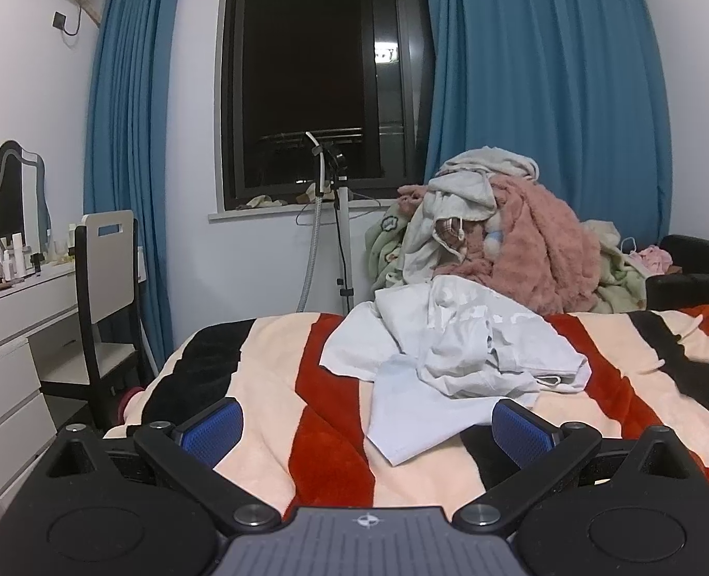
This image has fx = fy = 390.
* **the striped fleece bed at pixel [272, 358] depth from viewpoint (meters):** 0.5
* **closer: the surface at [637, 104] or the surface at [535, 249]:** surface at [535, 249]
* **camera-to-surface at [92, 146] distance (meters):** 1.5
